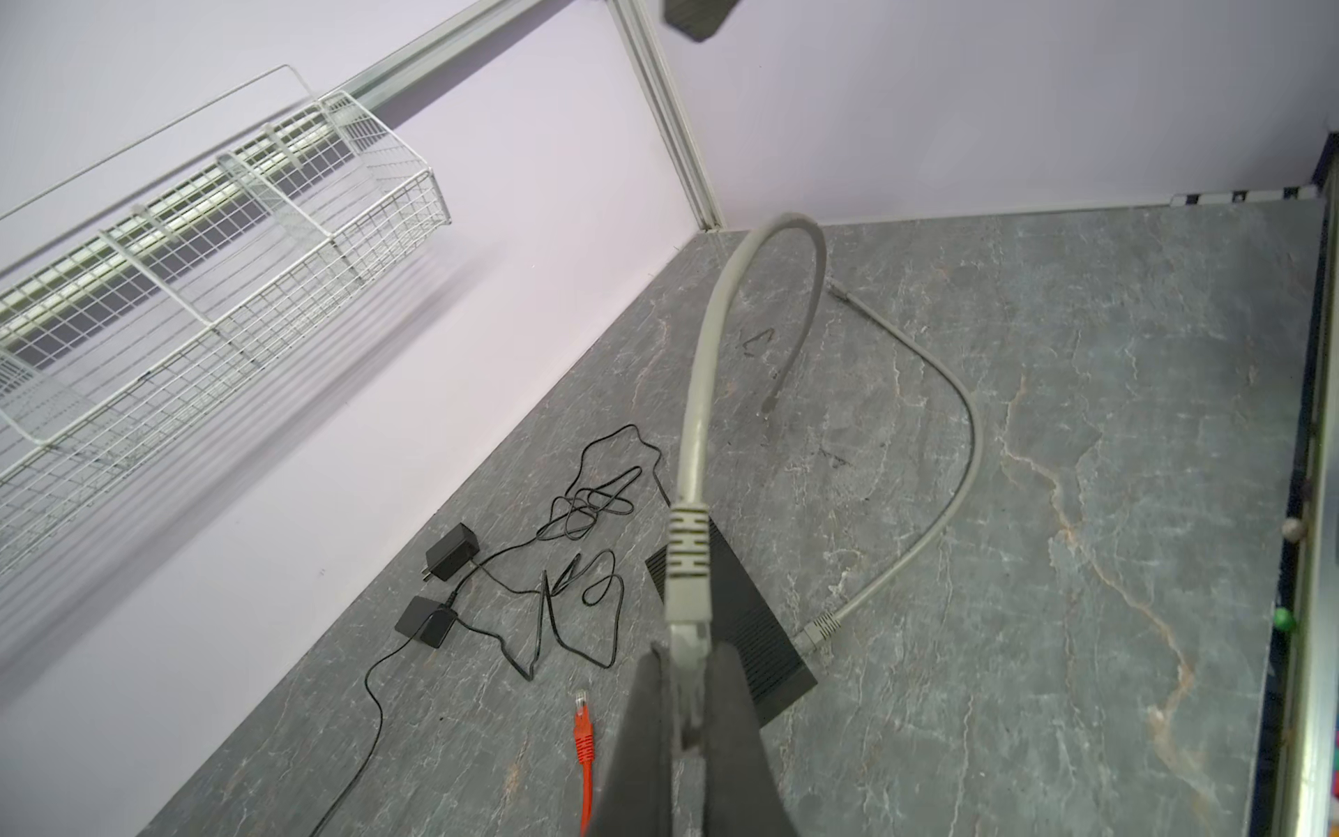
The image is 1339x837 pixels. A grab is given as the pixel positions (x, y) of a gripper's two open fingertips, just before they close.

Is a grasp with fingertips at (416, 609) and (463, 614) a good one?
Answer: Yes

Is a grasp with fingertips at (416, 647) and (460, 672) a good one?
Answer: No

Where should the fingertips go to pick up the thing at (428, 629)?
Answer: [[421, 656], [459, 586]]

